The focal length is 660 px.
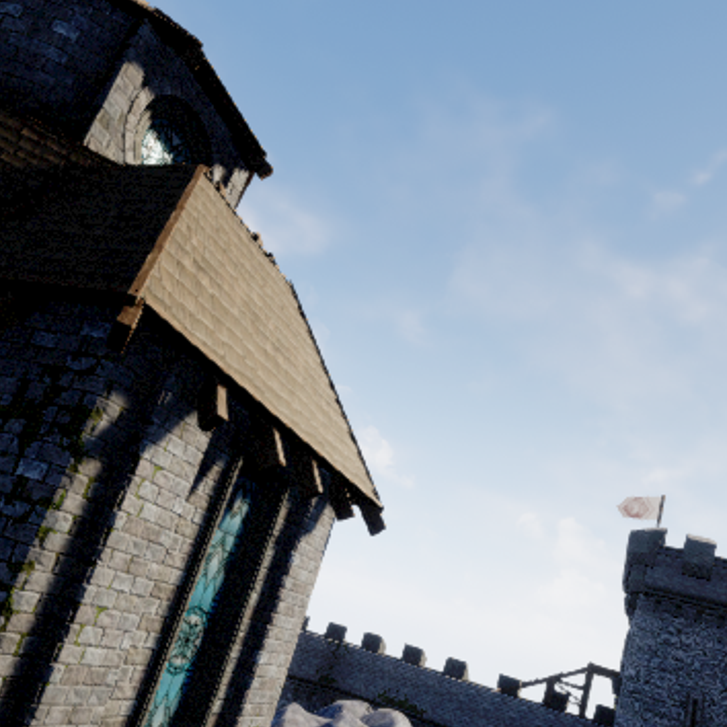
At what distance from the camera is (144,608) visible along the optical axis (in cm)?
722

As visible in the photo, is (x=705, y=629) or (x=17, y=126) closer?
(x=17, y=126)

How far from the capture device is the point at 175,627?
7577 millimetres

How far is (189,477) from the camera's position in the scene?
24.2 ft

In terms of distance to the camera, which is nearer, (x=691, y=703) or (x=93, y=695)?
(x=93, y=695)

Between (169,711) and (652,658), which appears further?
(652,658)

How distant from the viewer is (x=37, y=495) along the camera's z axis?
606 centimetres

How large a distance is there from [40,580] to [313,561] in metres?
5.04

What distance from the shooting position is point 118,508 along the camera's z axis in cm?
646

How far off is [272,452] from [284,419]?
48cm

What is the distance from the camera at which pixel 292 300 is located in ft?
39.0

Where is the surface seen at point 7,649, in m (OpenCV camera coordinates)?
(-3.13, 2.55, 5.67)

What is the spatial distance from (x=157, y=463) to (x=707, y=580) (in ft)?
107

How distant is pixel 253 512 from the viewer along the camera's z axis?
30.6 feet

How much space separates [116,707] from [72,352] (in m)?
3.88

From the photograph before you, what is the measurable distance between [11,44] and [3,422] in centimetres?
699

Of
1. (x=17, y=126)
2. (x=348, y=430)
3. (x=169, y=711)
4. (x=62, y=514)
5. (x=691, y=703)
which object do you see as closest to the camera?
(x=62, y=514)

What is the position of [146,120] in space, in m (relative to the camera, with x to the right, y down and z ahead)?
(-3.64, -4.01, 11.99)

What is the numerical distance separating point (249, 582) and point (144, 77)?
8386 millimetres

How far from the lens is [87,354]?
6675mm

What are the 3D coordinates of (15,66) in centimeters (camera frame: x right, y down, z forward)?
(-515, -430, 1074)

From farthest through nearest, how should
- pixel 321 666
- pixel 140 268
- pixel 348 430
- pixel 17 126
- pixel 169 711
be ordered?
pixel 321 666, pixel 348 430, pixel 17 126, pixel 169 711, pixel 140 268

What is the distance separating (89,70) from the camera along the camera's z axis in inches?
436
